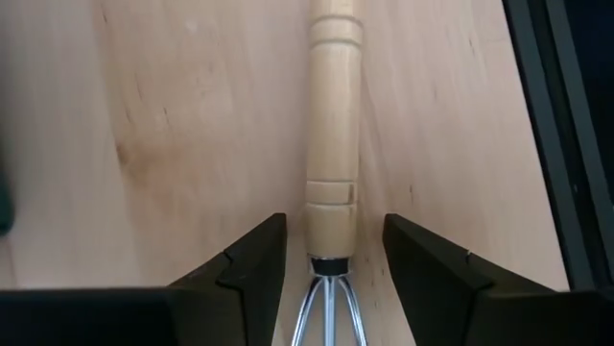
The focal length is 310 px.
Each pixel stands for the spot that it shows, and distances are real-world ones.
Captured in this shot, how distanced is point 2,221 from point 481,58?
18.7 centimetres

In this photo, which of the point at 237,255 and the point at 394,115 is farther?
the point at 394,115

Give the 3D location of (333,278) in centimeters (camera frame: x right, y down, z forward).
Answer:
(0.8, 3.6, 10.8)

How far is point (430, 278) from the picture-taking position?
7.4 cm

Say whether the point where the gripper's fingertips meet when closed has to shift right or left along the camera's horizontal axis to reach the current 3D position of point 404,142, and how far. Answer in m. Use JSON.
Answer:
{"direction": "right", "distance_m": 0.025}

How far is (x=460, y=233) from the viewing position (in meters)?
0.12

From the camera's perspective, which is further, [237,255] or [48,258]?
[48,258]

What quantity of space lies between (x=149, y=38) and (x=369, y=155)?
0.312ft

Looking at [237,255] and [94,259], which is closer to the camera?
[237,255]

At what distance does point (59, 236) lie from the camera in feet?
0.38

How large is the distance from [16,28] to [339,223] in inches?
5.61

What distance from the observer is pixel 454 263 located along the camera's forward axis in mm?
68

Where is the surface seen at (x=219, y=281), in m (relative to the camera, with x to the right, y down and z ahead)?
(-0.018, 0.021, 0.063)

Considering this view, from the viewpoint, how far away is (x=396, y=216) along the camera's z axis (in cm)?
10.1

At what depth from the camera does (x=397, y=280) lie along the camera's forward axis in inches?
3.71

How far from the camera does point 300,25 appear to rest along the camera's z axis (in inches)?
4.64

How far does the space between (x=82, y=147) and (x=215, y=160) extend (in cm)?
5.1

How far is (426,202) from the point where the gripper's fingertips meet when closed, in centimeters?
3.5

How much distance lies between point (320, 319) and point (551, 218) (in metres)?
0.09

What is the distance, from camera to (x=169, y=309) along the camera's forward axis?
36 mm

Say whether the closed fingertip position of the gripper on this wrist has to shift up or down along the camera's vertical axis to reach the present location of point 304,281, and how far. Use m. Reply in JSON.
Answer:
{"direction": "down", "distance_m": 0.020}

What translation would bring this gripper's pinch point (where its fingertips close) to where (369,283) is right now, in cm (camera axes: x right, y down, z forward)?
(1.2, 2.0, 0.4)

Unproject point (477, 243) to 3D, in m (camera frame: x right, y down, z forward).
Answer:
(0.062, 0.025, 0.115)

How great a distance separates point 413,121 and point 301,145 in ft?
0.14

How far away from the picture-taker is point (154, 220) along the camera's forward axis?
0.12m
